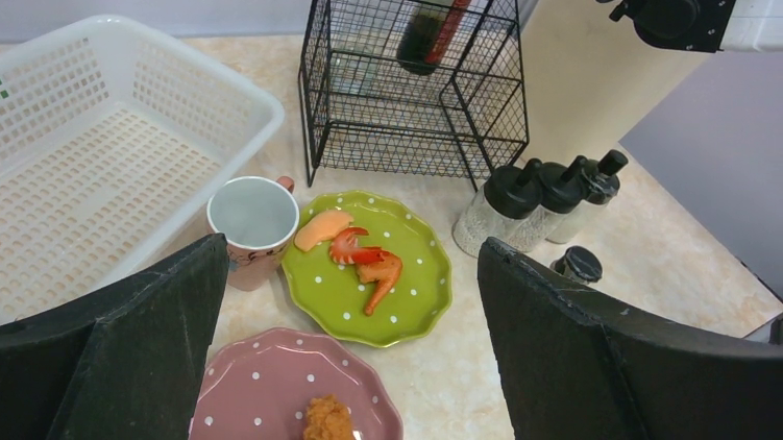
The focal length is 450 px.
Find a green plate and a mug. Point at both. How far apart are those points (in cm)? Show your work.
Green plate: at (329, 294), depth ≈ 47.5 cm
Mug: at (253, 215), depth ≈ 45.4 cm
Offset in the image plane ≈ 11.4 cm
Depth offset = 47.5 - 45.4 = 2.1 cm
Straight-line distance = √(offset in the image plane² + depth offset²) = √(11.4² + 2.1²) = 11.6 cm
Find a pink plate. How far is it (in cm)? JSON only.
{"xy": [287, 366], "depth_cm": 41.5}
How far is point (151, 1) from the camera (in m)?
0.67
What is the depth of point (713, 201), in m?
0.77
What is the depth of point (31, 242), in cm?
43.4
